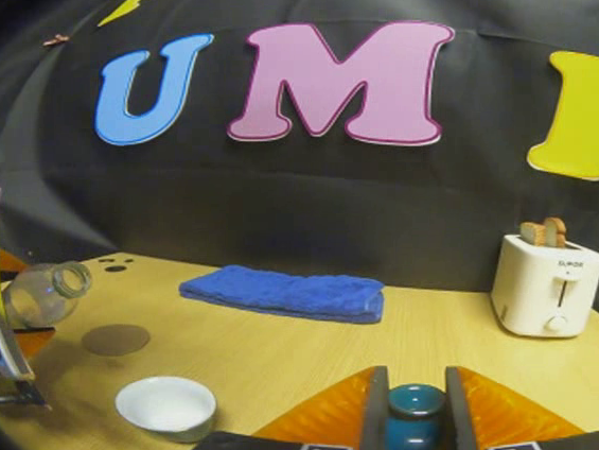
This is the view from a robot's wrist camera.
How far is the spot at pixel (407, 375) to the teacup lid @ (415, 419)? Answer in inches.
Answer: 10.2 inches
Of the spot at pixel (504, 300) and the teacup lid @ (415, 419), which one is farther from the camera?
Answer: the spot at pixel (504, 300)
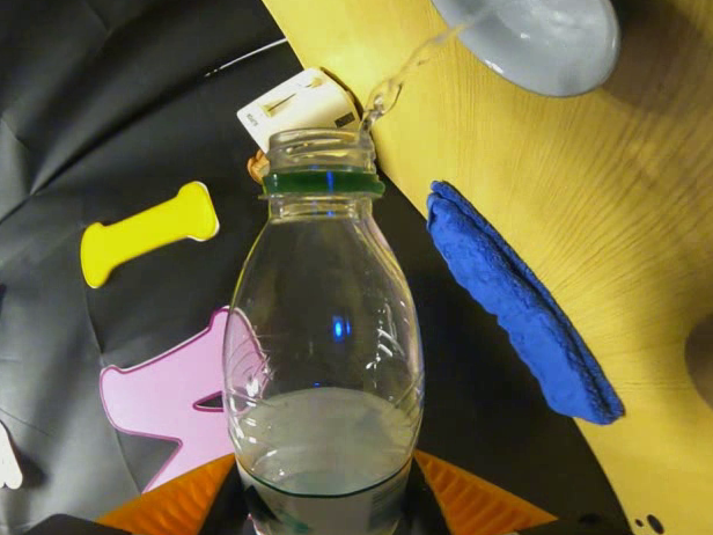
How far is the spot at pixel (294, 425) to the blue towel @ (517, 302)? Answer in inches.
Answer: 12.2 inches
Of the spot at pixel (353, 497) and the blue towel @ (517, 302), which one is farther from the camera?
Answer: the blue towel @ (517, 302)
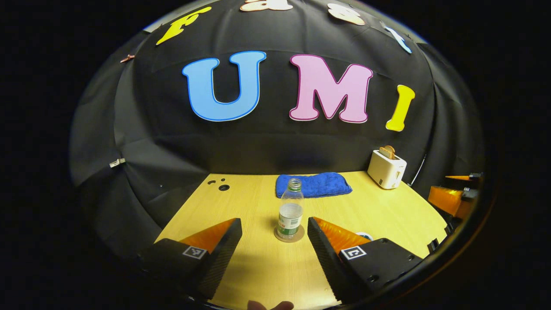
How far is the round coaster @ (294, 239) to the white toaster @ (386, 168)? Answer in inches.
Answer: 21.4 inches
Of the round coaster @ (294, 239) and the folded blue cloth @ (313, 184), which one is farther from the camera?
Answer: the folded blue cloth
